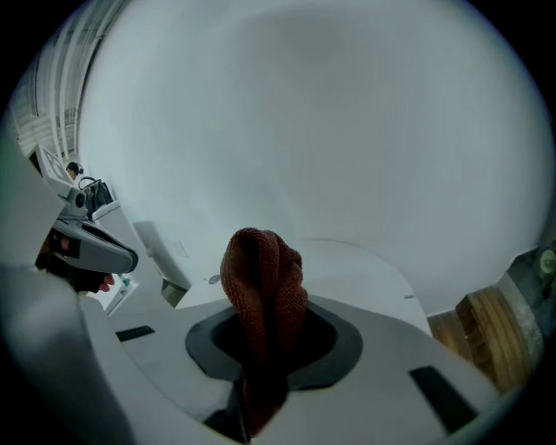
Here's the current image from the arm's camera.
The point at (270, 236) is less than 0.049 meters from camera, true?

No.

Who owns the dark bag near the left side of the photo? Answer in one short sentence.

I can't tell who owns it from the photo.

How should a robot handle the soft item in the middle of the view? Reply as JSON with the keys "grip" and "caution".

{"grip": "pinch a fold of the fabric firmly between the fingers", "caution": "move slowly so that loose parts don't snag or drag"}

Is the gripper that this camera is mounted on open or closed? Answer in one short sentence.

The view doesn't show the fingertips clearly enough to be sure, but they look closed or nearly closed.

